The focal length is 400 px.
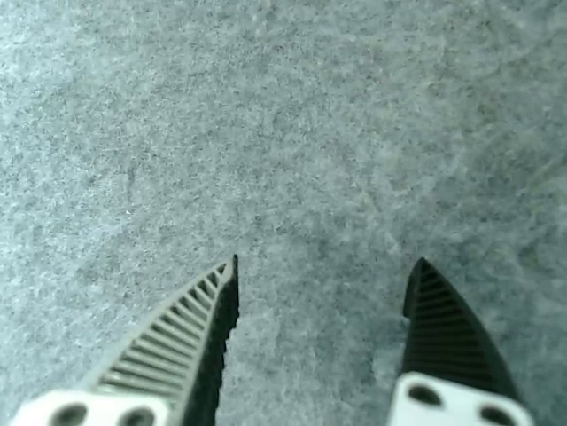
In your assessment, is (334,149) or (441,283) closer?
(441,283)

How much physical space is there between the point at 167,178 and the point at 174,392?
128 mm

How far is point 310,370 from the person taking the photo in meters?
0.162

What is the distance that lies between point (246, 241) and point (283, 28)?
0.347 feet

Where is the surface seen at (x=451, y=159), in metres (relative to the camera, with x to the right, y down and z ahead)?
(0.071, -0.024, 0.169)

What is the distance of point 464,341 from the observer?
0.297ft

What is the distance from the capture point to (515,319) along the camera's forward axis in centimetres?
15.2

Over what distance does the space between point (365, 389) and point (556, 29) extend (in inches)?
6.67

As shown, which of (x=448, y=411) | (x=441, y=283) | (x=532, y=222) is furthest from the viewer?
(x=532, y=222)

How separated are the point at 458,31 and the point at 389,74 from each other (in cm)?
3.5

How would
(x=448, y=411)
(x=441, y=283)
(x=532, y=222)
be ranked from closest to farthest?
(x=448, y=411), (x=441, y=283), (x=532, y=222)

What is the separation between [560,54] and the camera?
166 millimetres

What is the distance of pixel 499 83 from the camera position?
0.171 meters

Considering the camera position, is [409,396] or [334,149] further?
[334,149]

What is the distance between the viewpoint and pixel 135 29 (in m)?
0.212

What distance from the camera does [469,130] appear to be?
17.0 centimetres

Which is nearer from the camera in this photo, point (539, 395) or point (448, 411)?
point (448, 411)

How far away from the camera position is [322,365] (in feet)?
0.529

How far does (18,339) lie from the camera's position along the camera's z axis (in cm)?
18.5

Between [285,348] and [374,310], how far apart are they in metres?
0.040

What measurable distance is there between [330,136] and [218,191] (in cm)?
5.7

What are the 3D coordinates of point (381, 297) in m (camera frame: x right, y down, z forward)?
(0.040, 0.033, 0.163)

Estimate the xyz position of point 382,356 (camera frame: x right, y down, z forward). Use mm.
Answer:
(39, 55, 158)
